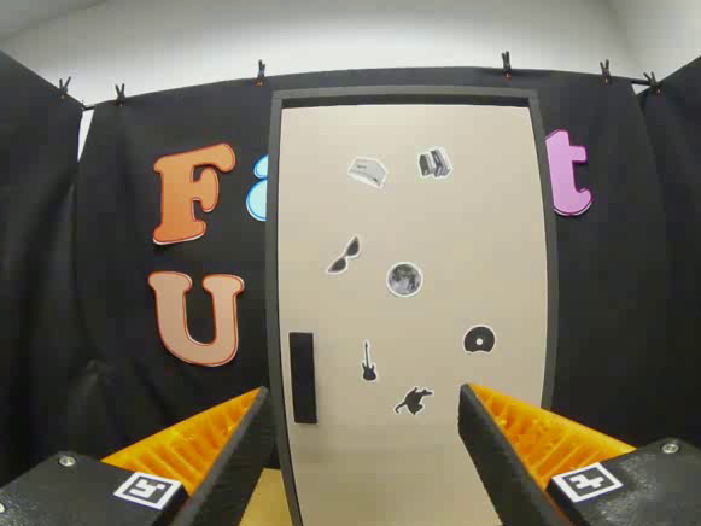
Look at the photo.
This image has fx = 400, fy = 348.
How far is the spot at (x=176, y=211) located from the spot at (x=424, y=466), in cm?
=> approx 96.3 cm
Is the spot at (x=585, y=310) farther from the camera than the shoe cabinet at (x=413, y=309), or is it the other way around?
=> The spot at (x=585, y=310) is further.
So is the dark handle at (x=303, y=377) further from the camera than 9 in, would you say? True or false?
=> true
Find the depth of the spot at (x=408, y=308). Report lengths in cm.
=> The camera is 48.1 cm from the spot at (x=408, y=308).
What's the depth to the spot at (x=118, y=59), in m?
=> The camera is 1.483 m from the spot at (x=118, y=59).
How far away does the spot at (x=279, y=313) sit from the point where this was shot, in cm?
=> It's 49.4 cm away.
